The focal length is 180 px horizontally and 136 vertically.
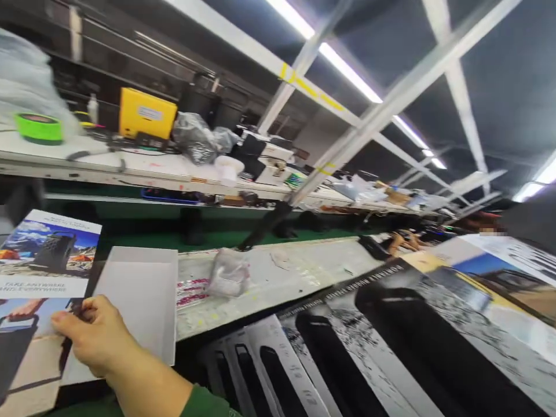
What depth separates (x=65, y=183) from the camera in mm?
686

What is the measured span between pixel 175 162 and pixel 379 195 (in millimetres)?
1151

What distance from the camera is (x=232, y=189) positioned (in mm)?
531

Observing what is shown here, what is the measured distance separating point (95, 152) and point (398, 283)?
0.617 metres

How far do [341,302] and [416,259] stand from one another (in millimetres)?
164

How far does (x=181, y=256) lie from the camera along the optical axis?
2.141 ft

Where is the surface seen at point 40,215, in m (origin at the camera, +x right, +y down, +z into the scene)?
(-0.453, 0.016, 0.245)

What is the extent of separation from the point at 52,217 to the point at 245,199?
47.9cm

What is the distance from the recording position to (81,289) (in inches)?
8.39

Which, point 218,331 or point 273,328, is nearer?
point 273,328

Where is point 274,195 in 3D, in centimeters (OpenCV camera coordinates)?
(-1.5, -5.7, 63.3)

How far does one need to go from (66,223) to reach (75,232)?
0.037m

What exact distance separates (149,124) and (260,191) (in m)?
0.395

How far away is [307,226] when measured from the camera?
5.235 feet

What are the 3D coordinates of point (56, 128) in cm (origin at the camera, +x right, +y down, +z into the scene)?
(-39.3, -19.7, 24.0)

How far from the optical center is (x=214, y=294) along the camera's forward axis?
1.940 feet

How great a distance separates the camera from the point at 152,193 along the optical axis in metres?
0.881

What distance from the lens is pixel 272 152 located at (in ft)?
1.910

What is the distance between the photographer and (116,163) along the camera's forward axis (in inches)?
11.21
